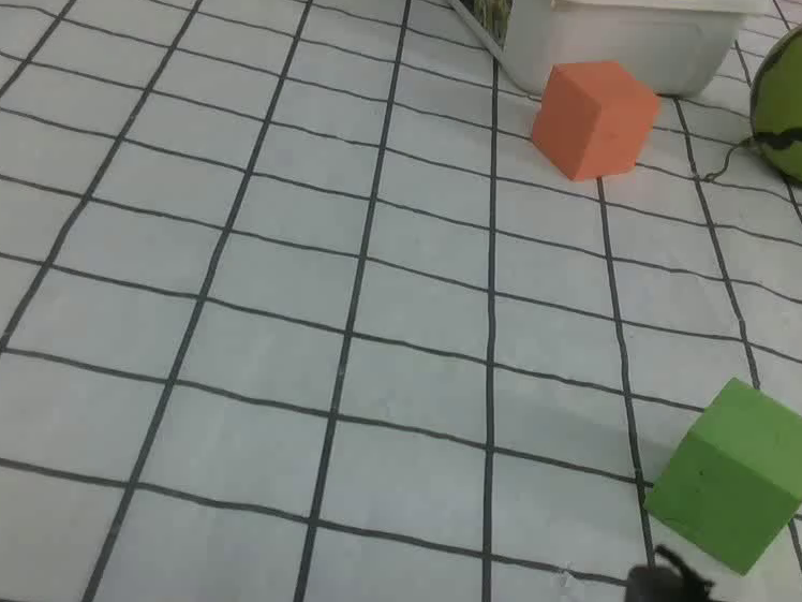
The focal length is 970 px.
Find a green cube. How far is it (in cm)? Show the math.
Position in the image: (751, 457)
Opposite edges: (693, 544), (784, 407)
Size in the image = √((784 − 693)² + (544 − 407)²) = 164 px
Real size ≈ 4.7 cm
Distance from the camera = focal length × real size ÷ size in the image = 970 × 4.7 ÷ 164 = 27.8 cm
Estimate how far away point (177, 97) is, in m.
0.380
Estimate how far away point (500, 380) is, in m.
0.311
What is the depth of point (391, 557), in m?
0.250
